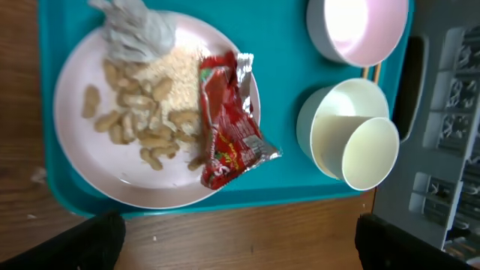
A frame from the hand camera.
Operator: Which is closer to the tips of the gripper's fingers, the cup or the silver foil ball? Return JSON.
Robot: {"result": "silver foil ball"}
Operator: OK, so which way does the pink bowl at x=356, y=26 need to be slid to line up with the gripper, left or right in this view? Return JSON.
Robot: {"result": "left"}
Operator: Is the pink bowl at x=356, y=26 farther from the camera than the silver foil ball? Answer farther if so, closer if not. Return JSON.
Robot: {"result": "farther"}
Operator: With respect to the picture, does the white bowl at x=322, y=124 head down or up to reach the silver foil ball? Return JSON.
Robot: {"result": "up"}
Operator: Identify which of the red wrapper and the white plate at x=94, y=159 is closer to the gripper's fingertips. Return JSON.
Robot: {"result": "red wrapper"}
